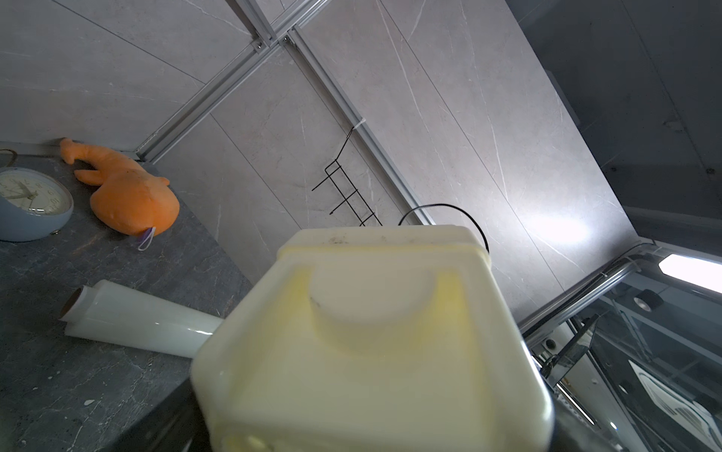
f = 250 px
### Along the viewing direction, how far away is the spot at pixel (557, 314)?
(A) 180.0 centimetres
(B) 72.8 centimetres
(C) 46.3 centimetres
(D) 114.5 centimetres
B

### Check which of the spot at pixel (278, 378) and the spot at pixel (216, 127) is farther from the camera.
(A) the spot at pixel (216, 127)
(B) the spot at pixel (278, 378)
A

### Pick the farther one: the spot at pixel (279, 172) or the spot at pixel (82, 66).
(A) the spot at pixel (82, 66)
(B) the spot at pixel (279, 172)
B

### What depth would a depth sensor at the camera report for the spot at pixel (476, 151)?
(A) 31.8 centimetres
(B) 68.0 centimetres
B

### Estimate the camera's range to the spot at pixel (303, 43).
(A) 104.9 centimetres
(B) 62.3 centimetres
B

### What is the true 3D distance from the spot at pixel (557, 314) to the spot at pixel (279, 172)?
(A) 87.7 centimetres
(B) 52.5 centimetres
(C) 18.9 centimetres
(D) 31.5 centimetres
A

